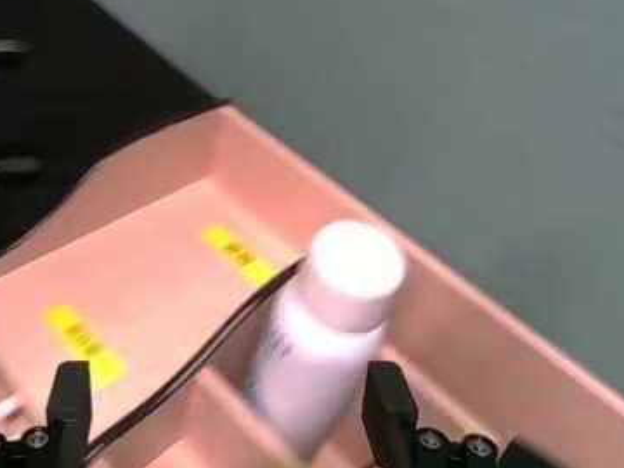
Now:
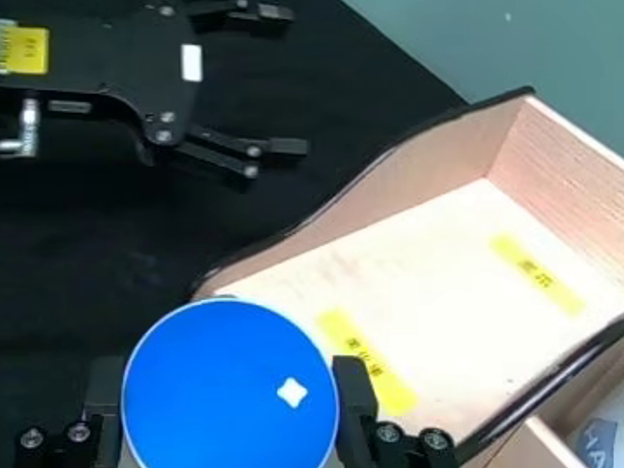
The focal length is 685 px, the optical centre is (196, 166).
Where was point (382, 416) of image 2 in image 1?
[94, 386]
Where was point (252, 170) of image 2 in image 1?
out of view
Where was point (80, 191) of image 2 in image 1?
out of view
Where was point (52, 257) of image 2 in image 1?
out of view
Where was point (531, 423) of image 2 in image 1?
[203, 373]
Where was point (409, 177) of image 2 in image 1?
[129, 184]
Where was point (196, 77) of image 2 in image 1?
out of view
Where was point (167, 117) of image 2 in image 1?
out of view
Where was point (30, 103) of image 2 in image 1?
out of view
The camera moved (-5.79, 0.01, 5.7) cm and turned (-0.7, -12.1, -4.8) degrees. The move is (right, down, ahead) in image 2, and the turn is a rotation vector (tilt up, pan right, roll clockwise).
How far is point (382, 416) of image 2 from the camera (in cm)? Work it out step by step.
Same point in image 1: (94, 386)
Lens distortion: small
Without the rotation = (94, 386) rotated by (0.7, 12.1, 4.8) degrees = (222, 371)
Shift in x = 222 - 382 = -160 px
Pixels from centre = 222 - 196 = 26 px
Depth = (focal length * move right - pixels from centre * move ahead) / shift = (685 * (-5.79) - 26 * 5.7) / (-160) = (-3966.15 - 148.2) / (-160) = -4114.35 / (-160) = 25.7 cm
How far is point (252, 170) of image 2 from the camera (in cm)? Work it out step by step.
Same point in image 1: out of view, so can't triangulate
Depth ~ 30.7 cm
